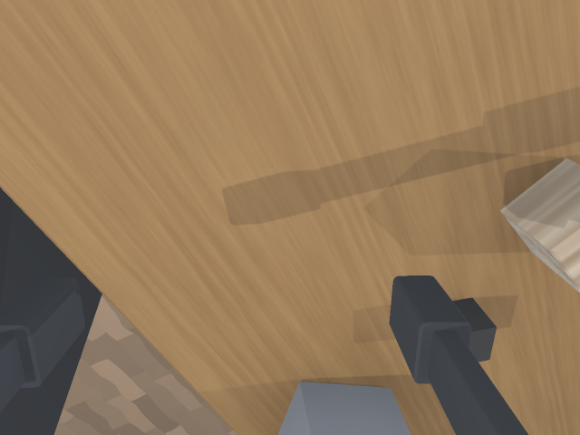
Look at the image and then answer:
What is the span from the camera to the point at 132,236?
142mm

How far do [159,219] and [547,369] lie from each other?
0.655 ft

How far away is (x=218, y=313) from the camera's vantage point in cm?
16.3

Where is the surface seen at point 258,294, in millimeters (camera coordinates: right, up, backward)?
(-12, -29, -162)

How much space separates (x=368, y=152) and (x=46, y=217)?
10.4cm

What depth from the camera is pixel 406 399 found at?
0.207 metres

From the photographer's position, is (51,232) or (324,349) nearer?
(51,232)

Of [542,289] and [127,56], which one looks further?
[542,289]

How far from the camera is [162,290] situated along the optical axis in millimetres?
154

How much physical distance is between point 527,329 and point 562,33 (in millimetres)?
128

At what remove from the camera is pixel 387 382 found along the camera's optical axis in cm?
19.9

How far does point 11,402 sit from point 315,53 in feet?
1.900

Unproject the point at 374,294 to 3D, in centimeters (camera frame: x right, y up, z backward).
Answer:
(3.4, -3.0, -17.1)

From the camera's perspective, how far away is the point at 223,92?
0.410 ft

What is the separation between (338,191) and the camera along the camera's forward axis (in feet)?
0.481

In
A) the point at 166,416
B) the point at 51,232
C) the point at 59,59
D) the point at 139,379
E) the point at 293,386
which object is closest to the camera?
the point at 59,59

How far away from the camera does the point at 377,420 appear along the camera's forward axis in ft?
0.591
